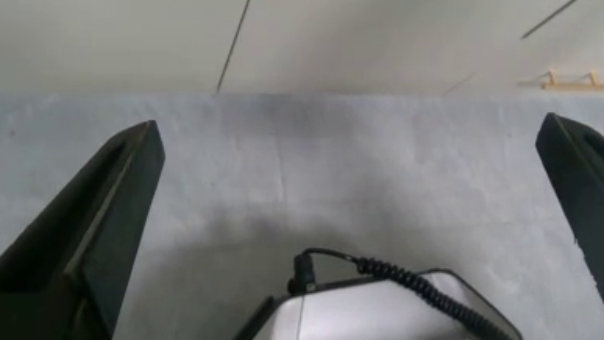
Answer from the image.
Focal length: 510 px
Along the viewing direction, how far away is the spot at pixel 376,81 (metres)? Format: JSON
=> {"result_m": 0.816}
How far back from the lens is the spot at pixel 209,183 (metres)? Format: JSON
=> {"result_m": 0.838}
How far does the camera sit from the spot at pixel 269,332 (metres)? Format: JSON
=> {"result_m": 0.567}
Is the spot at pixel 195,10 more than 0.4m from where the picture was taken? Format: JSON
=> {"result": true}
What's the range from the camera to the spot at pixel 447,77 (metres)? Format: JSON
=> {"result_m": 0.835}
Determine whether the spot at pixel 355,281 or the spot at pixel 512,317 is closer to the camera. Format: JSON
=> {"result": "spot at pixel 355,281"}
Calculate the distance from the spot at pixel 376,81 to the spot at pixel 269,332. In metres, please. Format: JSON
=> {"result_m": 0.439}
